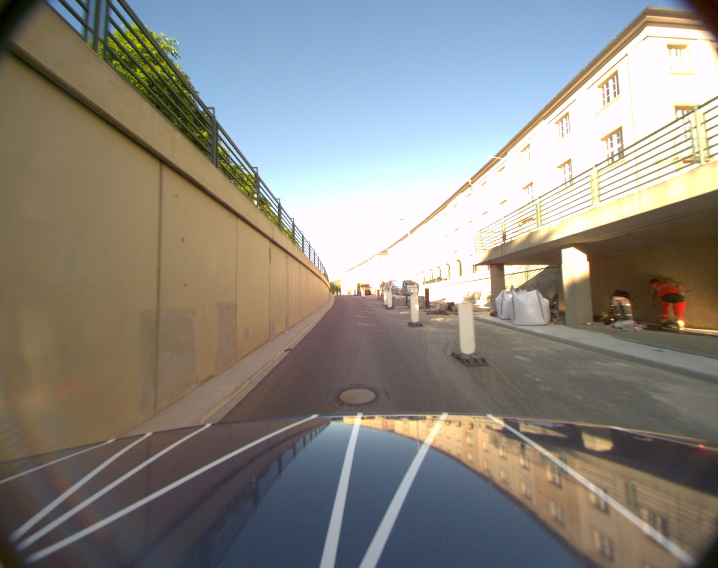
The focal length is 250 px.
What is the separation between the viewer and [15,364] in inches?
71.1

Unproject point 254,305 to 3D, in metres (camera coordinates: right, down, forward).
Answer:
(-2.53, 0.44, 6.05)

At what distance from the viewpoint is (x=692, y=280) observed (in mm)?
7862

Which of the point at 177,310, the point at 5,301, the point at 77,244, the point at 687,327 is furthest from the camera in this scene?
the point at 687,327

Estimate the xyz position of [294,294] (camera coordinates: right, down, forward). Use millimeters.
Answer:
(-2623, 303, 10059)

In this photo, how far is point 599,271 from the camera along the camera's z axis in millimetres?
10877

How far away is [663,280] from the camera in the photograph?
8576 mm

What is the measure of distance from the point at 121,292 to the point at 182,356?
50.2 inches

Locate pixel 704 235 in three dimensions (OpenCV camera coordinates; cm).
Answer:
(870, -130, 638)

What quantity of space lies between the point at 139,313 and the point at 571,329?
10.1 metres

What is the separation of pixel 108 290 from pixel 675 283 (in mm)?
14079

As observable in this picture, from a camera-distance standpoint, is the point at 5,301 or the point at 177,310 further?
the point at 177,310

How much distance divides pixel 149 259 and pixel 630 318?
41.1 ft

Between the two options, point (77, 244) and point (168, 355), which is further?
point (168, 355)

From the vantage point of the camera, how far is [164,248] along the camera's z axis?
10.6 feet

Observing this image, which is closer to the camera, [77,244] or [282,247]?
[77,244]

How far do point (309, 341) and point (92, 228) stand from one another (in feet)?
20.3

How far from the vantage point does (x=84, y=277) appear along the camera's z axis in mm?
2275

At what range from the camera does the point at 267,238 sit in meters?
6.72

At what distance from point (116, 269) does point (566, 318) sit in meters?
10.3

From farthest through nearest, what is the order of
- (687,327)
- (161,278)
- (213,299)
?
(687,327) → (213,299) → (161,278)

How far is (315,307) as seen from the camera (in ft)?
52.2

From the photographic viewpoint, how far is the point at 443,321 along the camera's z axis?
1169cm
